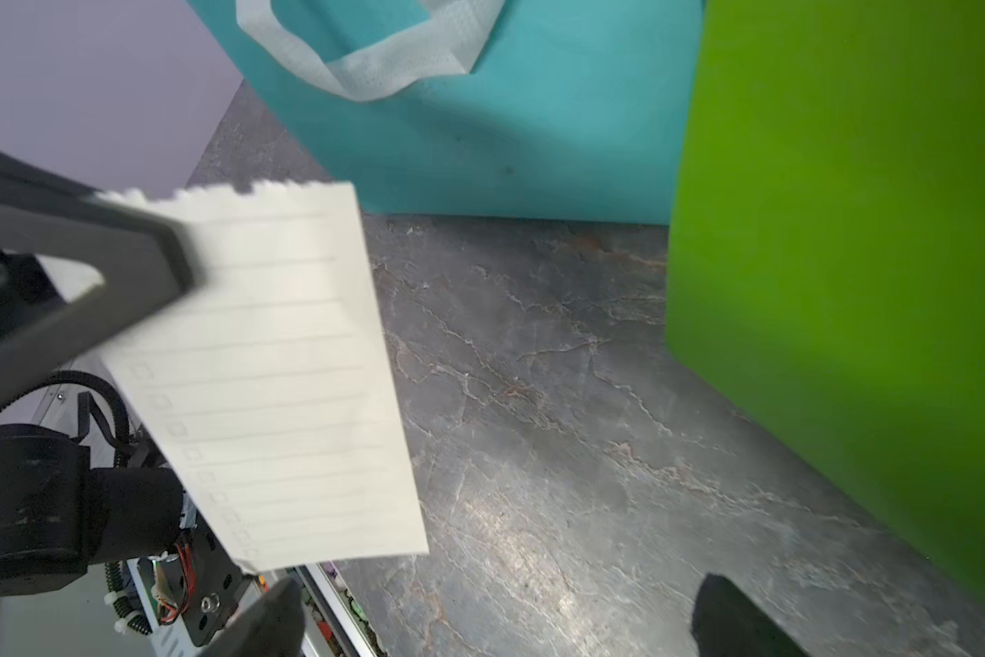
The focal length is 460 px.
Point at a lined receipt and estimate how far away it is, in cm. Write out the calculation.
Pixel: (255, 378)
Edges: (128, 400), (386, 349)
Size in pixels = √((386 - 128)² + (400 - 349)²) = 263 px
Physical size ≈ 7.2 cm
Distance from the camera = focal length × physical size / size in pixels = 460 × 7.2 / 263 = 12.6 cm
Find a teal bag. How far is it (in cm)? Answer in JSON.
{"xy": [546, 135], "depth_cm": 20.8}
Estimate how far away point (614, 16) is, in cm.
14.6
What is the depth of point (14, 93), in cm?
42.3
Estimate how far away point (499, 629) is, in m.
0.240
